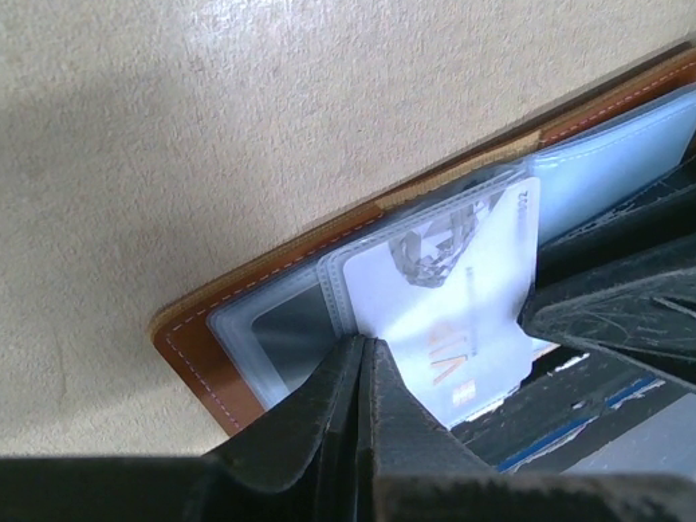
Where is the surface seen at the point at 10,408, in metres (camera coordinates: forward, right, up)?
(0.124, -0.070, -0.030)

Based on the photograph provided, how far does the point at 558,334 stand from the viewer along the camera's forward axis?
6.35 inches

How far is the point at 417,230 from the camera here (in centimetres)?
13.5

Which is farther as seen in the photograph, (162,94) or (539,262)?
(539,262)

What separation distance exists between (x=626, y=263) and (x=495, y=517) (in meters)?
0.139

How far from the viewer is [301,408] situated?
9.6cm

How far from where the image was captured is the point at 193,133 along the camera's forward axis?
4.08 inches

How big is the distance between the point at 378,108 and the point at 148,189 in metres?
0.047

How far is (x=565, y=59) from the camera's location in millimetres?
132

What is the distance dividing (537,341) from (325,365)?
0.309 ft

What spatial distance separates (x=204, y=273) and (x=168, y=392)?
3.6cm

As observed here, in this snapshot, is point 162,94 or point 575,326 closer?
point 162,94

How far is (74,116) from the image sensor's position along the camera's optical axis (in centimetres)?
9.3

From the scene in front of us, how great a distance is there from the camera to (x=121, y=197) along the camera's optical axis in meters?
0.105

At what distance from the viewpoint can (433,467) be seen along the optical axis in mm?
72

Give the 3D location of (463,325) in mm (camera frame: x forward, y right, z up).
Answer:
(162, 33, -18)

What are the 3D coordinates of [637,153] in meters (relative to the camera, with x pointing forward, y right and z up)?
(0.155, 0.081, 0.030)

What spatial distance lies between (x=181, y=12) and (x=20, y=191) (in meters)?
0.039

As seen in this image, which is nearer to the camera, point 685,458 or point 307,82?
point 307,82

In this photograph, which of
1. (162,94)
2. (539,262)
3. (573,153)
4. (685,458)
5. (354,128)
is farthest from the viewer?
(685,458)

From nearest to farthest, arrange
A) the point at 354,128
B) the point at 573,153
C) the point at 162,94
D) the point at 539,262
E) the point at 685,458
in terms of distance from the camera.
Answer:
the point at 162,94, the point at 354,128, the point at 573,153, the point at 539,262, the point at 685,458

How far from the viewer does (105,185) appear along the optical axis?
0.103 meters

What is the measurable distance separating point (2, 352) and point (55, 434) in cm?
2.9
